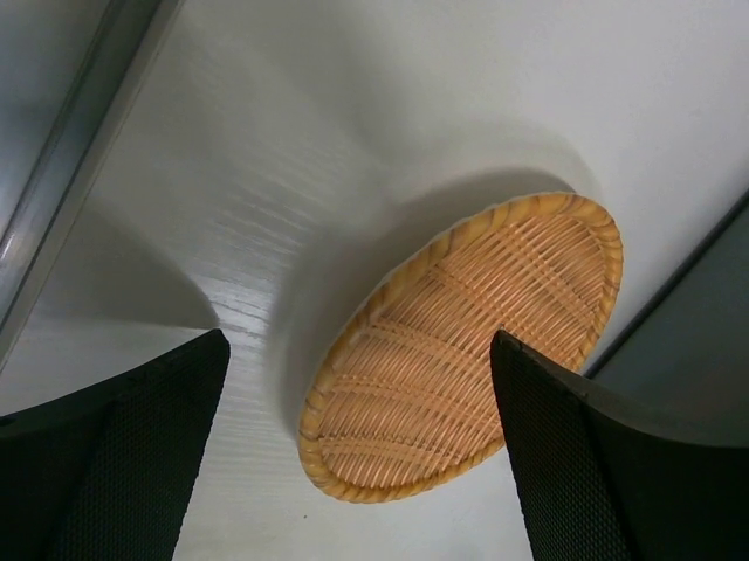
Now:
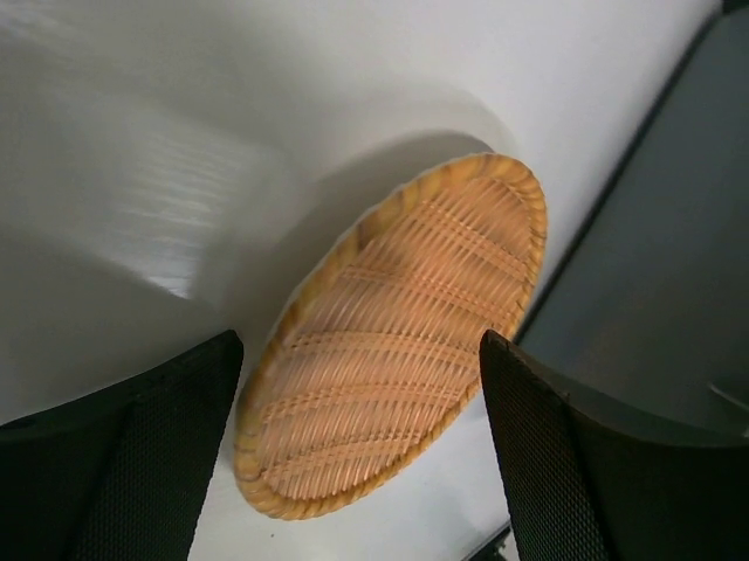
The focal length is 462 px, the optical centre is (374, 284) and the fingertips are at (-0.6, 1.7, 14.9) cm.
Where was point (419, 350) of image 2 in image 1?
[476, 371]
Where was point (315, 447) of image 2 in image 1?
[366, 433]
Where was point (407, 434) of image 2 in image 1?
[449, 452]
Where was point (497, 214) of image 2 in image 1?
[575, 255]
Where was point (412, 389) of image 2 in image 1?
[462, 409]
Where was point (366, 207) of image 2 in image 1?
[460, 217]
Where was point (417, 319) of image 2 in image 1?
[481, 339]
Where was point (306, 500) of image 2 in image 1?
[346, 482]
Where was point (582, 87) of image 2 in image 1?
[674, 155]
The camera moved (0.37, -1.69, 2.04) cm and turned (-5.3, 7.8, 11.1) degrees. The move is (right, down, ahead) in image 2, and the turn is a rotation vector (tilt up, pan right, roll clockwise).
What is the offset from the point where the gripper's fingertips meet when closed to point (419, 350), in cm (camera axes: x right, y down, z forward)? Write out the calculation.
Match in image 1: (476, 371)
Lens distortion: small
Without the rotation = (476, 371) rotated by (5.3, -7.8, -11.1) degrees = (421, 312)
Disparity in y = 312 − 350 = -38 px
Pixels from centre = 312 − 284 = 28 px
Depth = (focal length × move down − pixels from centre × move ahead) / disparity = (462 × (-1.69) − 28 × 2.04) / (-38) = (-780.78 − 57.12) / (-38) = -837.9 / (-38) = 22.1 cm
Right of the camera = (x − centre x) × depth / focal length = (419 − 374) × 22.1 / 462 = 2.2 cm
Down from the camera = (y − centre y) × depth / focal length = (350 − 284) × 22.1 / 462 = 3.2 cm
From the fingertips = (right, down, depth) − fingertips = (2.2, 3.2, 22.1) − (-0.6, 1.7, 14.9) = (2.8, 1.5, 7.2) cm
Between the fingers? no
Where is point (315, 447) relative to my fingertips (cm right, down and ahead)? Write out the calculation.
Match in image 1: (366, 433)
Lens distortion: small
Without the rotation = (366, 433) rotated by (5.3, -7.8, -11.1) degrees = (328, 393)
Disparity in y = 393 − 447 = -54 px
Pixels from centre = 393 − 284 = 109 px
Depth = (focal length × move down − pixels from centre × move ahead) / disparity = (462 × (-1.69) − 109 × 2.04) / (-54) = (-780.78 − 222.36) / (-54) = -1003.14 / (-54) = 18.6 cm
Right of the camera = (x − centre x) × depth / focal length = (315 − 374) × 18.6 / 462 = -2.4 cm
Down from the camera = (y − centre y) × depth / focal length = (447 − 284) × 18.6 / 462 = 6.6 cm
From the fingertips = (right, down, depth) − fingertips = (-2.4, 6.6, 18.6) − (-0.6, 1.7, 14.9) = (-1.8, 4.9, 3.7) cm
Between the fingers? no
